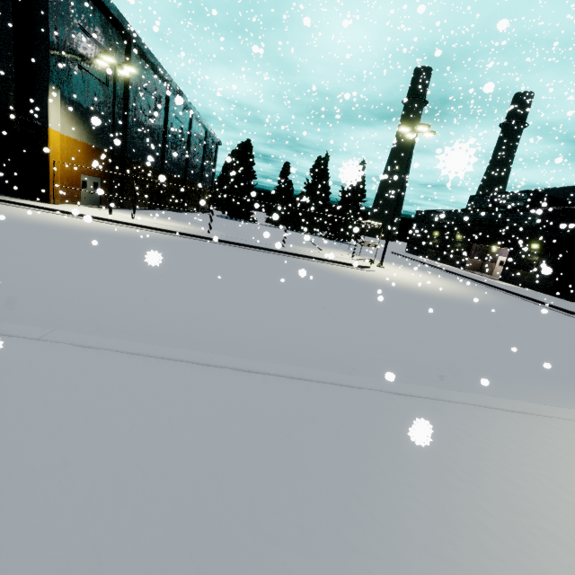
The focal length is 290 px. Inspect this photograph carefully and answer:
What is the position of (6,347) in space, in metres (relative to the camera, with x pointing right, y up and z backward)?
(-3.71, -0.79, -3.80)

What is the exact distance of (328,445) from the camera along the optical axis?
3.18m

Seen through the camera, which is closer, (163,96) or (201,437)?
(201,437)

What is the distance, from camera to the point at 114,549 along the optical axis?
6.30 ft

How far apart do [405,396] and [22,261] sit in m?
10.2

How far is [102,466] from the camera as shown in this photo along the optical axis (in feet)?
8.05

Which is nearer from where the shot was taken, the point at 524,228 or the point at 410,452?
the point at 410,452

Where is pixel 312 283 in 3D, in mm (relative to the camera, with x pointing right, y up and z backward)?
(1076, 176, -12523)

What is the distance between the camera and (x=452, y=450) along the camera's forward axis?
11.4 feet

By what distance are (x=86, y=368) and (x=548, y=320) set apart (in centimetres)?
1932

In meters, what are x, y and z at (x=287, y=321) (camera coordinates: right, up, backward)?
(0.01, -0.88, -7.48)

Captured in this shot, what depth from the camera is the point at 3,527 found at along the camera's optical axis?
6.28ft

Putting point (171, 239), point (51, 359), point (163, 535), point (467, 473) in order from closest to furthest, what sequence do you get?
point (163, 535)
point (467, 473)
point (51, 359)
point (171, 239)

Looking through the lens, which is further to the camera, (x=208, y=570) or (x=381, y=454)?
(x=381, y=454)

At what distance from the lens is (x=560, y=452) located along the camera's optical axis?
12.6 ft

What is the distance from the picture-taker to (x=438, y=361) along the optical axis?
675cm

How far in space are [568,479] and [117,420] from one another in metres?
5.15

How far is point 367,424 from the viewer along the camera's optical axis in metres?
3.65

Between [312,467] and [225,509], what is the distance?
3.05 feet

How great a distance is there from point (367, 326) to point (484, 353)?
3.23 meters

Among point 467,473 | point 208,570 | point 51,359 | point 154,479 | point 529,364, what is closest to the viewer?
point 208,570

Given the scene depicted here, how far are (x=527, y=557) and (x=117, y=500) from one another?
337 cm

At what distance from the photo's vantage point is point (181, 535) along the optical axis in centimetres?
207
